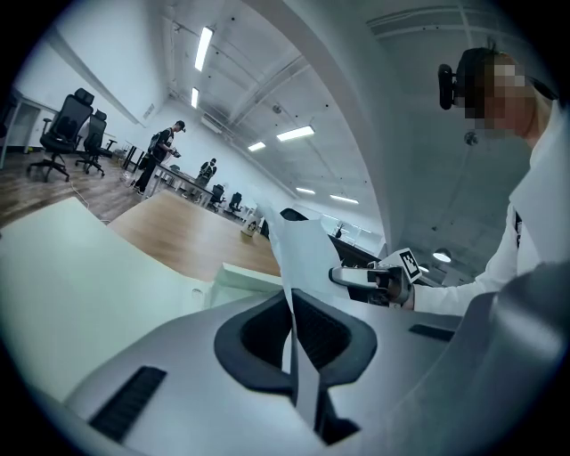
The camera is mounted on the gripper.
(1) The point at <341, 142> vs the point at <218, 291>: is the first one farther from the camera?
Solution: yes
(2) If I'm looking through this camera, how far away is the point at <190, 211>, in m? A rough figure will do.
Solution: 0.6 m
(3) I'd like the distance from the camera to the point at <223, 200>. Answer in m. A rough figure will do.
Solution: 5.5 m
(4) What is the distance between the camera and the point at <342, 217>, in m? A rough figure will do.
Solution: 5.8 m
(5) Measure the straight-line distance from the point at <223, 164> to the point at <218, 291>. Answer in m. A rough figure will do.
Solution: 6.3 m
(6) The point at <341, 142> and the point at <378, 230>: distance, in m? A rough figure will do.
Solution: 3.9 m
(7) What is the distance between the point at <223, 200> and the point at <190, 211>, measured point to point, in m? A rough figure will do.
Solution: 5.5 m
